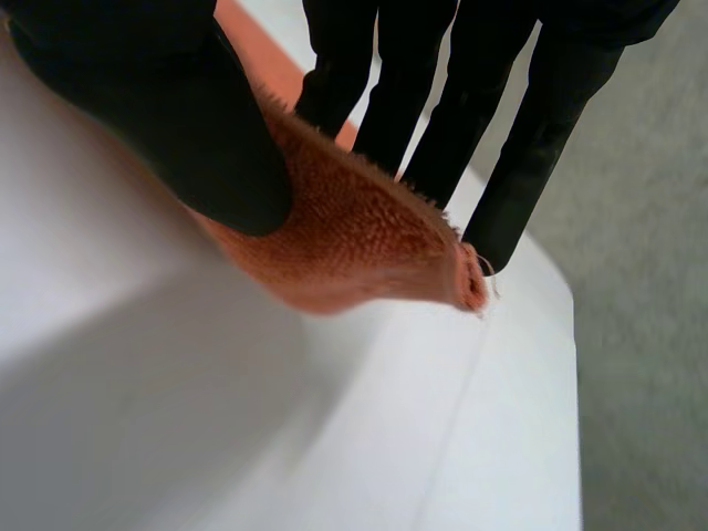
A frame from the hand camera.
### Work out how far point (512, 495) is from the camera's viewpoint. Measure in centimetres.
about 27.7 centimetres

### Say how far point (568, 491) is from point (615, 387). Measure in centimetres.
about 45.9 centimetres

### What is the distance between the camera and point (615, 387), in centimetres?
about 69.4 centimetres

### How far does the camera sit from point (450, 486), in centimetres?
about 24.4 centimetres

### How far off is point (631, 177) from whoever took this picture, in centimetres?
about 57.8 centimetres

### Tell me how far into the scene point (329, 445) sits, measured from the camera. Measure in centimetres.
about 20.7 centimetres

